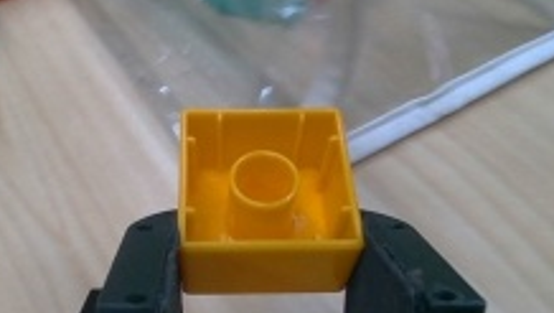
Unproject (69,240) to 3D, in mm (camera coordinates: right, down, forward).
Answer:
(-62, 25, 158)

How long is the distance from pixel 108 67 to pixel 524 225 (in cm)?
15.8

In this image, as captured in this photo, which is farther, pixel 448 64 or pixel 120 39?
pixel 448 64

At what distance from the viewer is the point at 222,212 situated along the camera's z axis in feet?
0.33

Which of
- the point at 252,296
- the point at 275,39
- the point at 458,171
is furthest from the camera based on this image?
the point at 275,39

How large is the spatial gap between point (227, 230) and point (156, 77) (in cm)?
12.4

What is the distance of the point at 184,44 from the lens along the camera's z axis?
0.22 meters

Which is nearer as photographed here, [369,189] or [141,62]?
[369,189]

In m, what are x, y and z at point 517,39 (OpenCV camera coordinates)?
(0.104, -0.050, 0.261)

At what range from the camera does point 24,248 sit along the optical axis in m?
0.15

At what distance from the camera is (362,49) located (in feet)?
0.78

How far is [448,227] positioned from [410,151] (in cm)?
3.3

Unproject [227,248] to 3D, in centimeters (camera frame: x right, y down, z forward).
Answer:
(-0.8, 1.4, 8.5)

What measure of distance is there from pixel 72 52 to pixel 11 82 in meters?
0.03

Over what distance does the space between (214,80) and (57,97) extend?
58 mm

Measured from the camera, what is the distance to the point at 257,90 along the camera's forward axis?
213 millimetres

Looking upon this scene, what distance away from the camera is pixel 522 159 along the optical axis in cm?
21.2

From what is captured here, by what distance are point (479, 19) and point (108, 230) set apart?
0.19m

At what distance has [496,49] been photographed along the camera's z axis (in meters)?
0.25

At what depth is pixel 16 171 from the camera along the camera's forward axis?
6.71 inches

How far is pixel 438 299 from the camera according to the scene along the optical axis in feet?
0.23

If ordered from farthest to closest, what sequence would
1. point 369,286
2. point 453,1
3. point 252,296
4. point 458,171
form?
point 453,1 → point 458,171 → point 252,296 → point 369,286

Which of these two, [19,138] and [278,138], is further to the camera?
[19,138]
